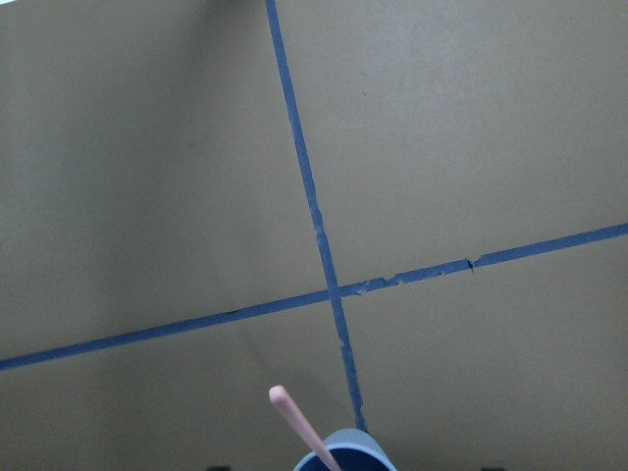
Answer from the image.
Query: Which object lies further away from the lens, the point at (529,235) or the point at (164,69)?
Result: The point at (164,69) is farther.
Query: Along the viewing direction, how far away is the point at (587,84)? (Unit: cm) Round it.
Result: Estimated at 43 centimeters.
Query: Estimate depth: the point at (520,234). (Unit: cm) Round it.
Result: It's roughly 41 centimeters from the lens.
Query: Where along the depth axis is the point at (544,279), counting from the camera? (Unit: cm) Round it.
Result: The depth is 40 centimeters.
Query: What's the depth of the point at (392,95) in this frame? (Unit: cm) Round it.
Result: Approximately 45 centimeters.
